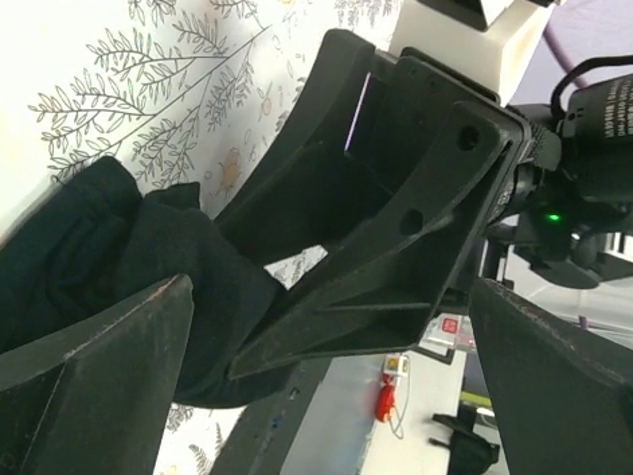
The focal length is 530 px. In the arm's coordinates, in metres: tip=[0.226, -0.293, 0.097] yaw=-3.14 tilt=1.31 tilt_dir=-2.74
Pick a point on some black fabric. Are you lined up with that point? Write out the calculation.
Black fabric: at (100, 241)
Spot straight below the gripper: (127, 254)
Gap right in the picture ≈ -0.005 m
Gap up in the picture ≈ 0.006 m
Picture right, in the arm's axes = (cos(yaw), sin(yaw)) = (cos(-3.14), sin(-3.14)) = (-1.000, -0.002)
Picture up, in the arm's axes = (-sin(yaw), cos(yaw)) = (0.002, -1.000)
Move = gap right × picture right + gap up × picture up = -0.005 × (-1.000, -0.002) + 0.006 × (0.002, -1.000) = (0.005, -0.006) m
Goal = tip + move = (0.226, -0.293) + (0.005, -0.006) = (0.231, -0.299) m
Distance to move = √(0.005² + (-0.006)²) = 0.008 m
Lined up (within 0.02 m)? 0.008 < 0.02, so yes
